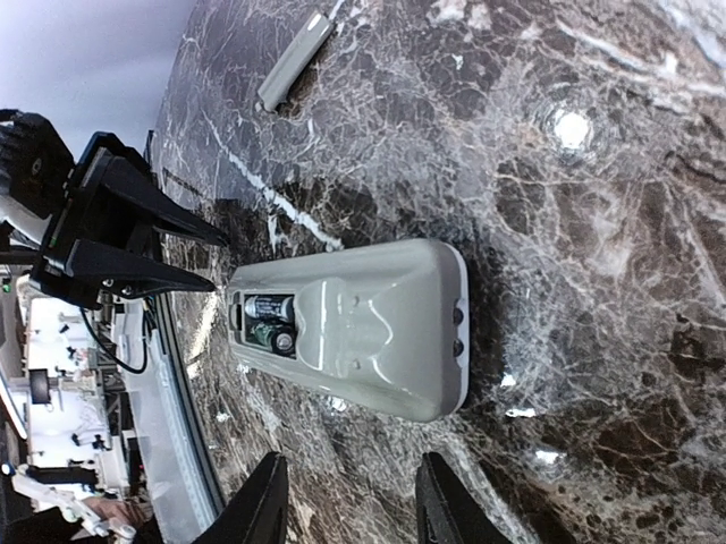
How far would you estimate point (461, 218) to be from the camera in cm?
10.5

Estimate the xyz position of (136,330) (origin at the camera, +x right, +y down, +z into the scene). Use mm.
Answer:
(-356, 95, 570)

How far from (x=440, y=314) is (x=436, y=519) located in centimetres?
4.9

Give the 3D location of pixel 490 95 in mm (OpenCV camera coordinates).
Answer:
(39, -49, 96)

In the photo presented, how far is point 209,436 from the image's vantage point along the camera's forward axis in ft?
0.924

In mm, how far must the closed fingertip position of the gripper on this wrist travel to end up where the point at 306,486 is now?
92

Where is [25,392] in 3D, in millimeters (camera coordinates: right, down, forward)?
(-2880, 1057, 2475)

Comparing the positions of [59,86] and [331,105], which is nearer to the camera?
[331,105]

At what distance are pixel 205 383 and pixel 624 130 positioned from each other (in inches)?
11.81

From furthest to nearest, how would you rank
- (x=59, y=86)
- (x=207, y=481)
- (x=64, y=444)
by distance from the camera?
1. (x=64, y=444)
2. (x=59, y=86)
3. (x=207, y=481)

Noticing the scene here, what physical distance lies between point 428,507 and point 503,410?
32 mm

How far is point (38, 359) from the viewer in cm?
268.1

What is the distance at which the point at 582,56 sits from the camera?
0.074m

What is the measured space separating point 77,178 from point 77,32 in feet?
1.468

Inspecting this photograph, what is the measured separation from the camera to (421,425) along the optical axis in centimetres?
11.5

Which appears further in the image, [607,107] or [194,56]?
[194,56]

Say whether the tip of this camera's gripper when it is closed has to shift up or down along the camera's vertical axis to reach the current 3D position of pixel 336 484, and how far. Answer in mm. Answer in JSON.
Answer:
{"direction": "down", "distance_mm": 38}

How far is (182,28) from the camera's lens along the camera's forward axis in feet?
1.518

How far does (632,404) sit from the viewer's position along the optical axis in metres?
0.066

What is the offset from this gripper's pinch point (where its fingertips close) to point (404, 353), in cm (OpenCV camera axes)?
(1.3, -3.2, 0.1)

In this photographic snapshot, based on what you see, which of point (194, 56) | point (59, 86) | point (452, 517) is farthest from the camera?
point (59, 86)

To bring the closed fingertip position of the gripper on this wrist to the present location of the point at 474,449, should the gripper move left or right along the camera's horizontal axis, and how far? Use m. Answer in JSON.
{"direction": "right", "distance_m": 0.034}

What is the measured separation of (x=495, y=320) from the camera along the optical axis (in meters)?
0.096

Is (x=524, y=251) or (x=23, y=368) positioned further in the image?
(x=23, y=368)

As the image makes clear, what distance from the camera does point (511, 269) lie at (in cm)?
9.3

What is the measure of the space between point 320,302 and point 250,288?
0.189 feet

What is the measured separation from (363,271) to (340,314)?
0.014m
